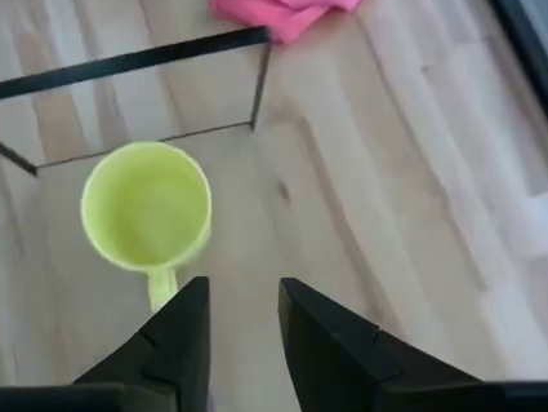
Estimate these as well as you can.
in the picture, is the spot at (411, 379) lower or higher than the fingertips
lower
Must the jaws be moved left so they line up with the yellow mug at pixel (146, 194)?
yes
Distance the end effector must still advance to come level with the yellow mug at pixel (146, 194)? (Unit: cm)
22
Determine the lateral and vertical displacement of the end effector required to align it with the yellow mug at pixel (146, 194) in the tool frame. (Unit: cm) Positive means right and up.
[-6, -4]
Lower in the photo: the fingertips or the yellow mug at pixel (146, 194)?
the fingertips
